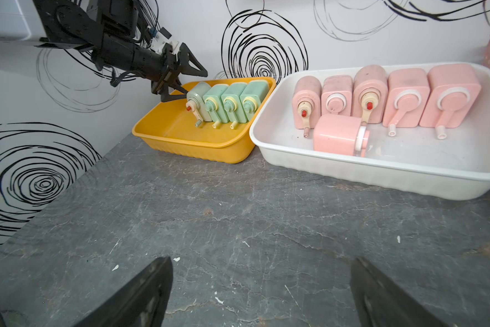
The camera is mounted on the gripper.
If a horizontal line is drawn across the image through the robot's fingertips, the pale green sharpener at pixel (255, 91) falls above it.
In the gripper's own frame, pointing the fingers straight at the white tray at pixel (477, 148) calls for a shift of 32 cm to the right and 2 cm down.
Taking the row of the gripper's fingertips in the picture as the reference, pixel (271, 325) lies below it.
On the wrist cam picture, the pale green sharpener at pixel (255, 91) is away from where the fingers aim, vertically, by 3 cm up.
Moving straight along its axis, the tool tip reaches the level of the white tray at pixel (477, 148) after 19 cm.
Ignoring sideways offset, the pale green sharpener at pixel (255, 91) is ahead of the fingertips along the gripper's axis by 38 cm.
